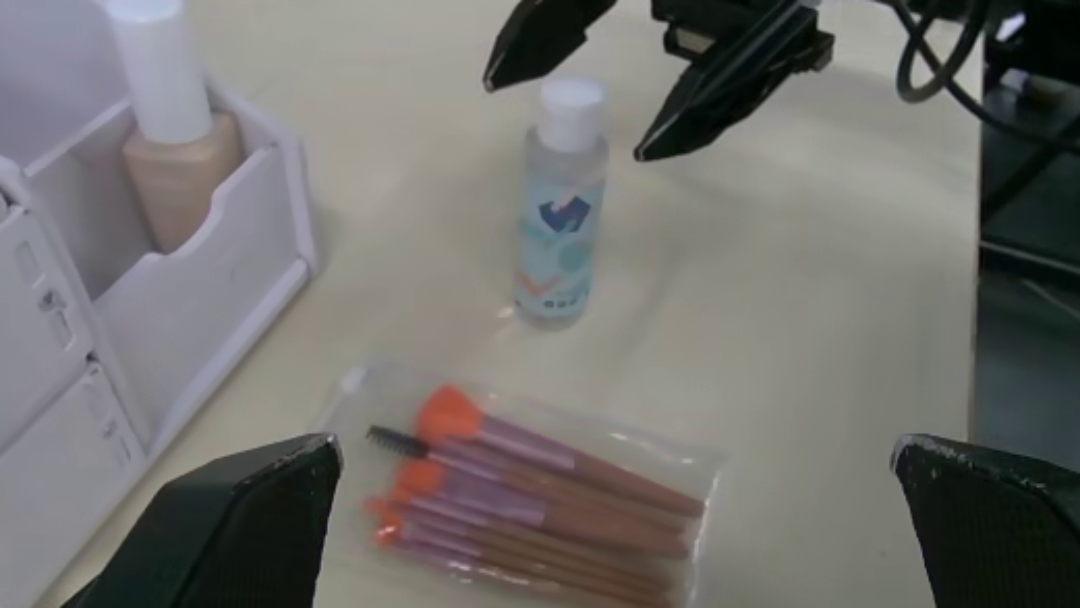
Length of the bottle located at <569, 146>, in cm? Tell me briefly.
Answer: About 10.1 centimeters, I think.
